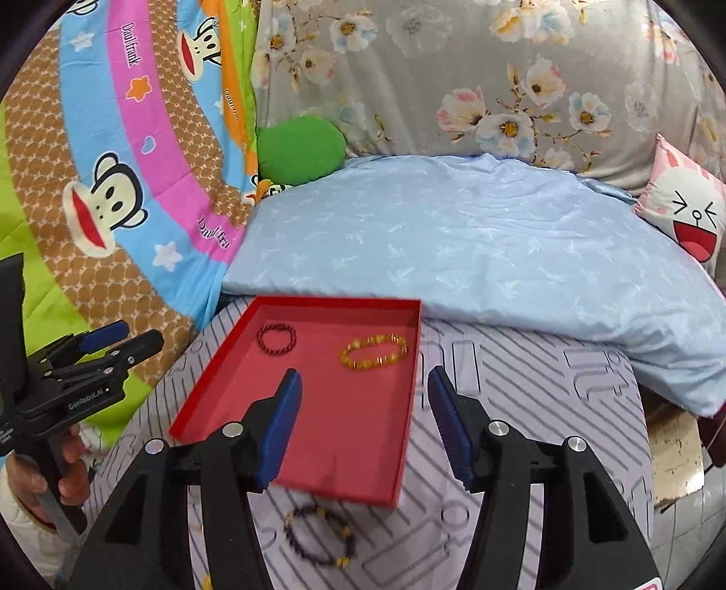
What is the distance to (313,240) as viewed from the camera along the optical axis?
529mm

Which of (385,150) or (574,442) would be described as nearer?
(574,442)

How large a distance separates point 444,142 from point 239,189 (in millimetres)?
724

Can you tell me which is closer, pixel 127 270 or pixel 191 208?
pixel 127 270

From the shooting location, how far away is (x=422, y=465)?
0.230 m

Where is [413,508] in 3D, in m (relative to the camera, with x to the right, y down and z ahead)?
(0.043, 0.178, 0.198)

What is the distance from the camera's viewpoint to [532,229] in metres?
0.485

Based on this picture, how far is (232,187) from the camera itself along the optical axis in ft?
2.114

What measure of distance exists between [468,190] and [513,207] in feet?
0.485

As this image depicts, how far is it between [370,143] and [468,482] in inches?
44.20

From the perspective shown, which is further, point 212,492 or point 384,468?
point 384,468

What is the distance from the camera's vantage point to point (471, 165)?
0.813 meters

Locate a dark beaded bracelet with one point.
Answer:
[320, 535]

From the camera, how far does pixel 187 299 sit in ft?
1.463

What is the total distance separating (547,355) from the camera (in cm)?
29.8

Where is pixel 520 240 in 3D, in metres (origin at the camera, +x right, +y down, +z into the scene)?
(0.289, -0.120, 0.454)

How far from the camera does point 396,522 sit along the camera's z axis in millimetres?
190

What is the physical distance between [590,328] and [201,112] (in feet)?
3.025
